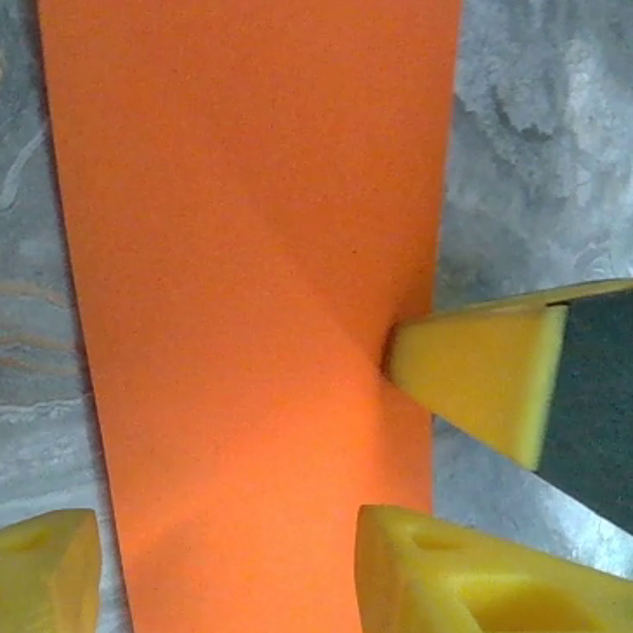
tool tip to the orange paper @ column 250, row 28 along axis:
59 millimetres
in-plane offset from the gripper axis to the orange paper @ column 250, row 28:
4 millimetres to the right; 61 millimetres up
